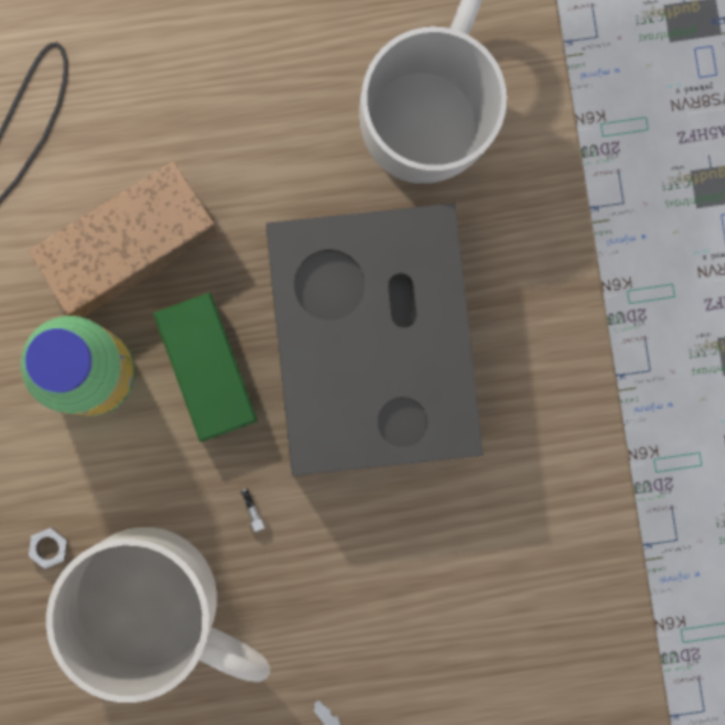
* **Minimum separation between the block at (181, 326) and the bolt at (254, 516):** 3 centimeters
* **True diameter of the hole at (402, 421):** 3 centimeters
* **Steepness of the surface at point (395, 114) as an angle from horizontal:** 0°
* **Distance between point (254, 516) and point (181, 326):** 11 centimeters
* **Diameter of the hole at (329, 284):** 4 centimeters
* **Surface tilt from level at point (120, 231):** 0°
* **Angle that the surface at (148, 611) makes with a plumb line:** 90°
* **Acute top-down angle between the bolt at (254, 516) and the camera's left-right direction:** 69°
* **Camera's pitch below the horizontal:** 86°
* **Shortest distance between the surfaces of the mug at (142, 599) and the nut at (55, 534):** 1 centimeter
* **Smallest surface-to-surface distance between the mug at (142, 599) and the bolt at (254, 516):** 3 centimeters
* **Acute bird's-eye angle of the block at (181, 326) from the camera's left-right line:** 70°
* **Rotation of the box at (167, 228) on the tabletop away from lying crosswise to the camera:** 32°
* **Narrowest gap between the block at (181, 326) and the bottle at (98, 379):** 2 centimeters
